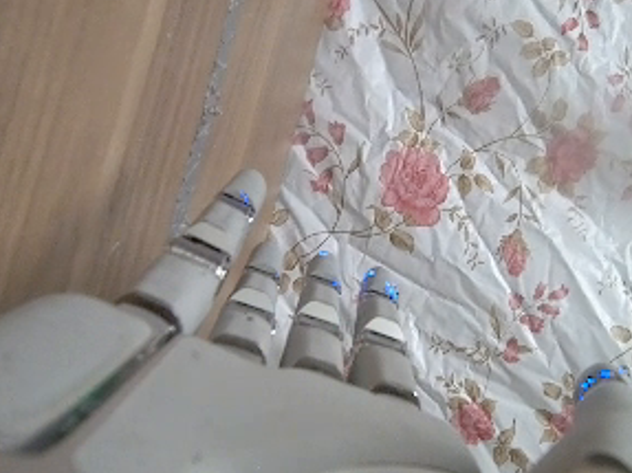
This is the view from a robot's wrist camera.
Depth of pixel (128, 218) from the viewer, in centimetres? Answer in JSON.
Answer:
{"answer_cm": 22.7}
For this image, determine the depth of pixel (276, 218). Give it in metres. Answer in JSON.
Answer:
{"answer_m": 0.546}
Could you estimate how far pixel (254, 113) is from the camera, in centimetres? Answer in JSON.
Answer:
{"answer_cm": 37.5}
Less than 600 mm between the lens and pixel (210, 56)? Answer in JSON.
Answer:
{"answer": true}
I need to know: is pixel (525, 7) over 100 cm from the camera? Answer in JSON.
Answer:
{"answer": false}
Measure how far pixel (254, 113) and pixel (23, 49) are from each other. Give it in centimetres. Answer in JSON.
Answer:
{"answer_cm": 23.6}
